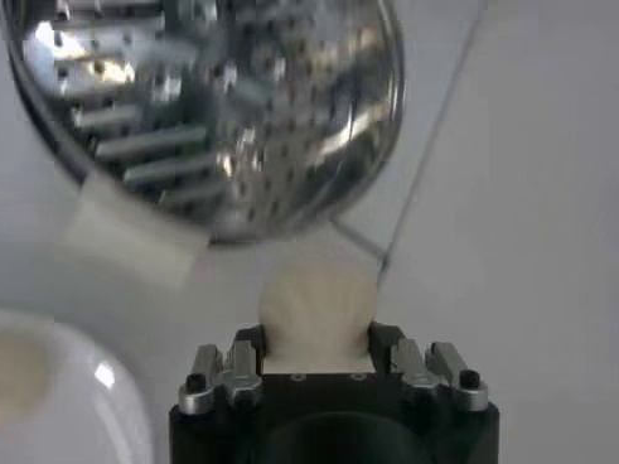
Input: How far from the camera would you say the baozi near (x=318, y=301) is? (Unit: inches)
Output: The baozi near (x=318, y=301) lies at roughly 9.0 inches from the camera.
Input: Depth of the point at (x=419, y=419) from the viewer? (Unit: inches)
Output: Looking through the camera, the point at (x=419, y=419) is about 5.7 inches away.
Input: Camera-to-point at (x=61, y=97) range? (Unit: inches)
Output: From where the picture was taken, the point at (x=61, y=97) is about 11.3 inches away.
Input: what's the real distance the point at (x=444, y=150) to the baozi near (x=318, y=301)
(Unit: inches)
Output: The straight-line distance between the point at (x=444, y=150) and the baozi near (x=318, y=301) is 20.8 inches.
Input: Is the distance from the camera to the point at (x=299, y=434) smaller than the distance from the camera to the point at (x=372, y=33)? (Y/N)
Output: Y
Input: Using depth, how far is the point at (x=299, y=434) from the point at (x=298, y=261)? (Unit: inches)
Output: A string stretched from the point at (x=299, y=434) to the point at (x=298, y=261) would measure 16.4 inches.
Input: At what distance from the camera does the point at (x=298, y=261) appear? (Unit: inches)
Output: The point at (x=298, y=261) lies at roughly 21.4 inches from the camera.
Input: Next: the point at (x=73, y=136) or the point at (x=444, y=150), which is closer to the camera?
Output: Looking at the point at (x=73, y=136) and the point at (x=444, y=150), what sits nearer the lens is the point at (x=73, y=136).
